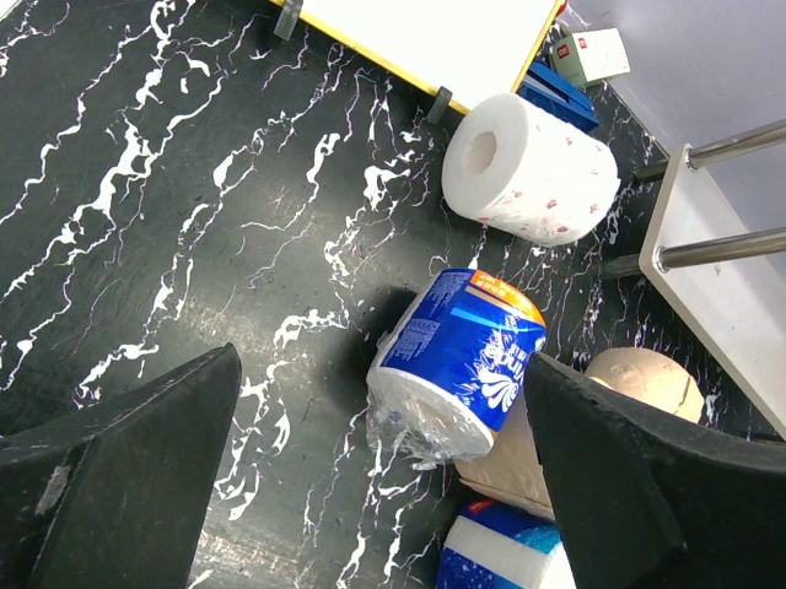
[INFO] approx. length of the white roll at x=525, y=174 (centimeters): 15.4
